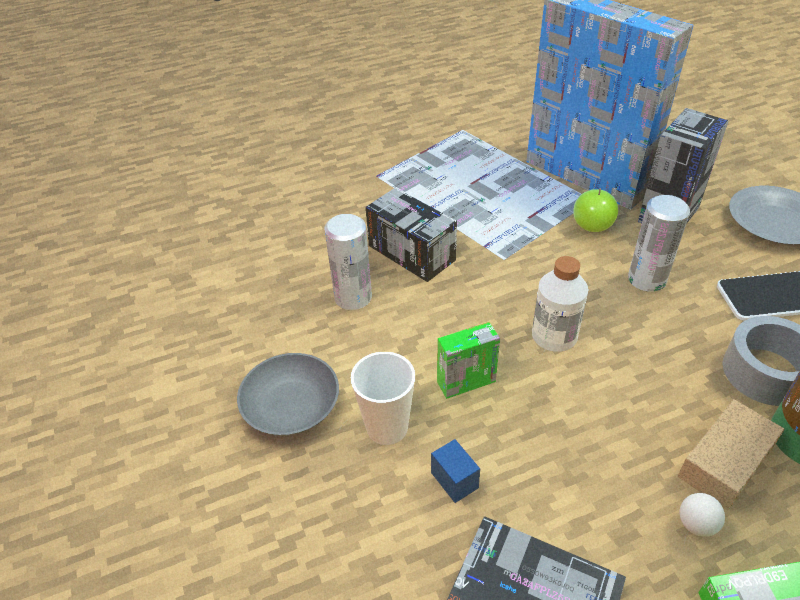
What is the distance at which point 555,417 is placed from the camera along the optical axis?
2.721 feet

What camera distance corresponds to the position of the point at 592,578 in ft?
2.232

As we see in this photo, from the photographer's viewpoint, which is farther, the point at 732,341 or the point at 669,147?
the point at 669,147

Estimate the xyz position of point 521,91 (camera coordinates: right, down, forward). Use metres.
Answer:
(0.241, -0.413, 1.377)

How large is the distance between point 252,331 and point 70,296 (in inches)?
11.31

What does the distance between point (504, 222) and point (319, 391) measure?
16.59 inches

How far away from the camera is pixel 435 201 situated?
1135mm

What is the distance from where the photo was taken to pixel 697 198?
1.052 metres

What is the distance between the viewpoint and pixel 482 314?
3.125ft

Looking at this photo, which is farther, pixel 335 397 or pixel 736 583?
pixel 335 397

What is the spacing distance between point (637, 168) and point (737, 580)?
2.009 feet

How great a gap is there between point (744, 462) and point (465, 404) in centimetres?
30.9

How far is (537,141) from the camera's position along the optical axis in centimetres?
116.1

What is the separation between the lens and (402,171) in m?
1.197

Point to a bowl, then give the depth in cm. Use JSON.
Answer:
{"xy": [288, 394], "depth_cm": 86.2}

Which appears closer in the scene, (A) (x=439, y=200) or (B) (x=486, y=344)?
(B) (x=486, y=344)

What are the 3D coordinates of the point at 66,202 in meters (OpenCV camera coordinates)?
(-0.561, -0.164, 1.168)

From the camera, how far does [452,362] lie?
0.807m
